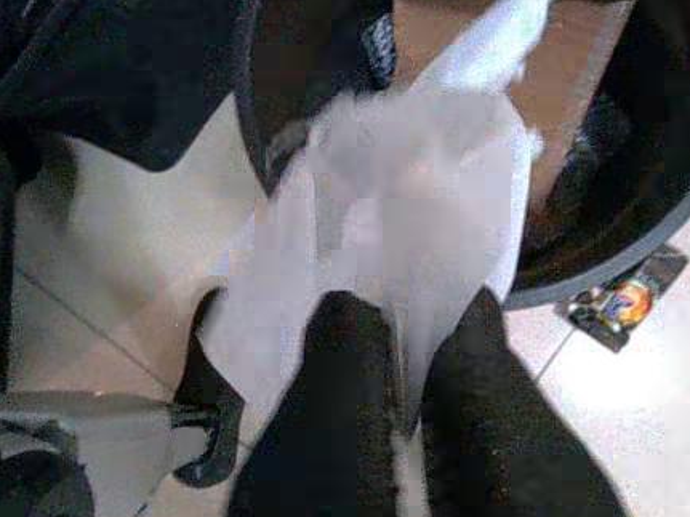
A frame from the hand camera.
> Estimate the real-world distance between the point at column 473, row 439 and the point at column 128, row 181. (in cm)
about 61.0 cm
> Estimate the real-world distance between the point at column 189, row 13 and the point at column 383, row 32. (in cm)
about 13.6 cm
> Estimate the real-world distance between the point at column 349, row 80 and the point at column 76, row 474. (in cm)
about 29.0 cm
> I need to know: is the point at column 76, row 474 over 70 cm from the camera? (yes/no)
no
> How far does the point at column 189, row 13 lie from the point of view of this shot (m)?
about 0.449 m
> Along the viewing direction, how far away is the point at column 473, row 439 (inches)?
about 2.5 in
